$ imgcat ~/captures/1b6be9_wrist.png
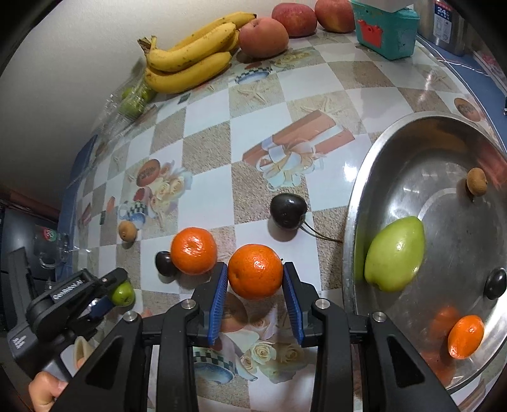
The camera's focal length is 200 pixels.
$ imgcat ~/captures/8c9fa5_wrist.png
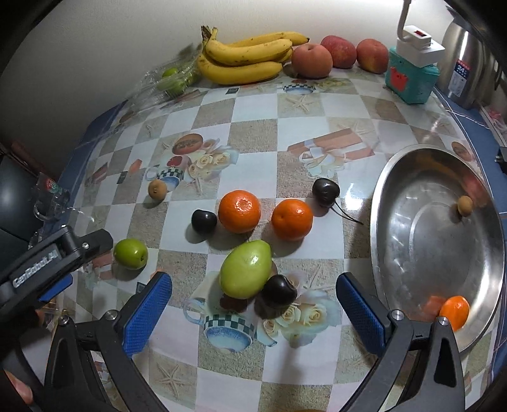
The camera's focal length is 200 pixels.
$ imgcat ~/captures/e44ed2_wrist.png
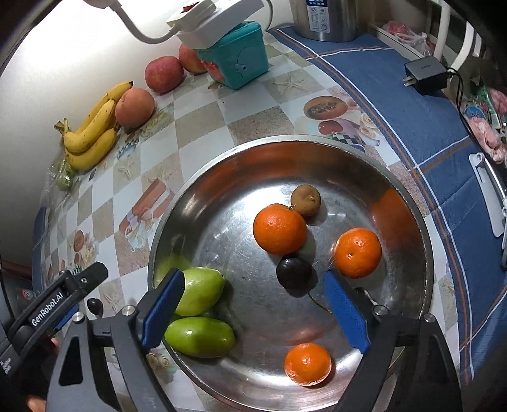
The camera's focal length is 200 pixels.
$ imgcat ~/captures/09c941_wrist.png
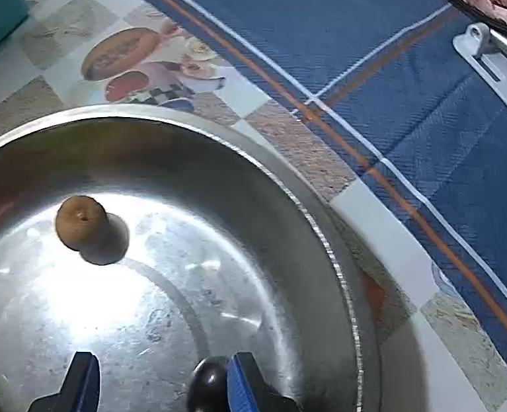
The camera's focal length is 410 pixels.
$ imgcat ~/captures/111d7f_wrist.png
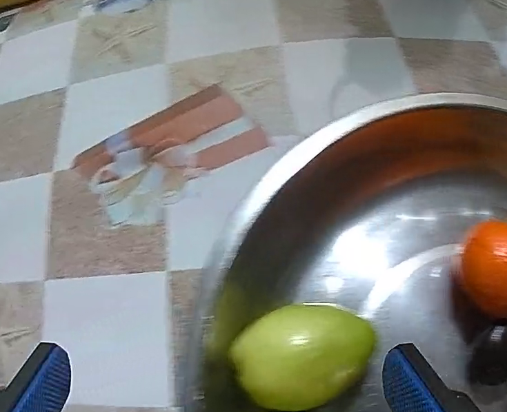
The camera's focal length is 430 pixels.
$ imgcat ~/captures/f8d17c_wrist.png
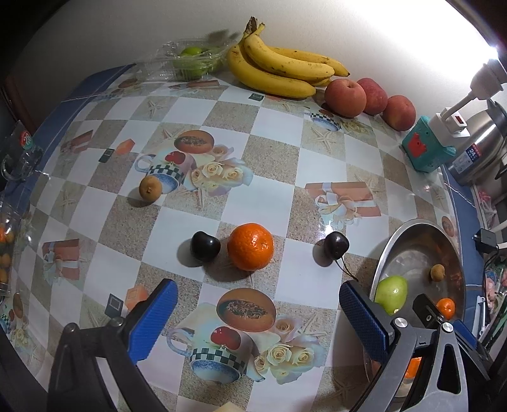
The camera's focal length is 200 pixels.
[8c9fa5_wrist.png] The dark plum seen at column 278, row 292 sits 14 centimeters from the camera.
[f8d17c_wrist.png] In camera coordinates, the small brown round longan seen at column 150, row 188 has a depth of 17 centimeters.
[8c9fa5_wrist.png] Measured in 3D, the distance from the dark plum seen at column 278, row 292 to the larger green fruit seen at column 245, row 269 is 3 centimeters.
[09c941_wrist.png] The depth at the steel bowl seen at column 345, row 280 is 13 centimeters.
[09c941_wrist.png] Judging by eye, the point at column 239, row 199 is 16 centimeters from the camera.
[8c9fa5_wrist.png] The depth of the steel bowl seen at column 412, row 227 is 15 centimeters.
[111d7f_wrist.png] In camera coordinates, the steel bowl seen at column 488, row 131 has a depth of 17 centimeters.
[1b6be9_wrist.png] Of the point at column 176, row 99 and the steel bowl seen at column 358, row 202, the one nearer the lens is the steel bowl seen at column 358, row 202.
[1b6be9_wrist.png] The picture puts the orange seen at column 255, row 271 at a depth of 10 centimeters.
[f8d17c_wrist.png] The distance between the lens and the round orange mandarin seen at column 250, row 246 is 15 centimeters.
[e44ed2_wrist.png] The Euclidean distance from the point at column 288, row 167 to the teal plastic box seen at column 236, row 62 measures 16 centimeters.
